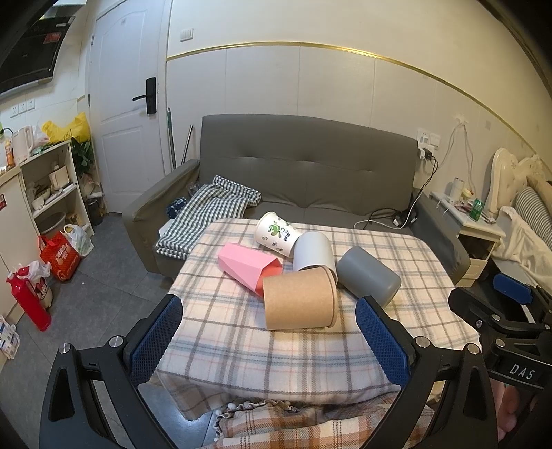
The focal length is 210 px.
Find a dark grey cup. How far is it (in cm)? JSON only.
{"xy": [367, 276], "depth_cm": 30.0}
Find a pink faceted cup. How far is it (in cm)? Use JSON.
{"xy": [247, 264], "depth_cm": 31.5}
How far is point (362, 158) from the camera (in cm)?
91.7
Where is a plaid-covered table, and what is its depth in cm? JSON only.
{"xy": [276, 349], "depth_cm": 25.5}
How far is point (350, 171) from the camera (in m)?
0.955
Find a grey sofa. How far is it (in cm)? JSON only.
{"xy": [311, 165], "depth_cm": 98.4}
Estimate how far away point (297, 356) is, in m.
0.245
